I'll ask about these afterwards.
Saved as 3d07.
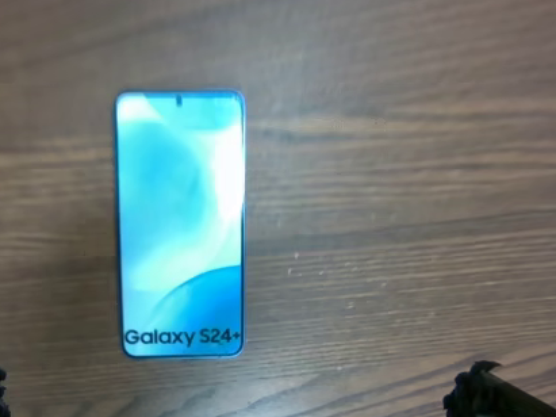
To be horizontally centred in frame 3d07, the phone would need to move right.
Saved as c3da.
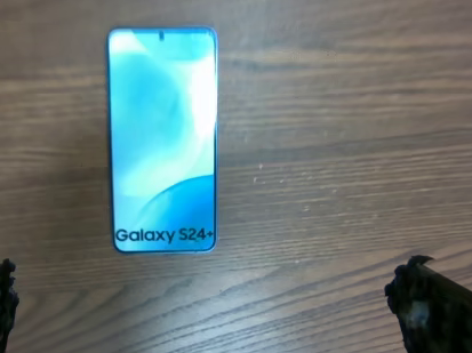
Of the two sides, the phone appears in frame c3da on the left.
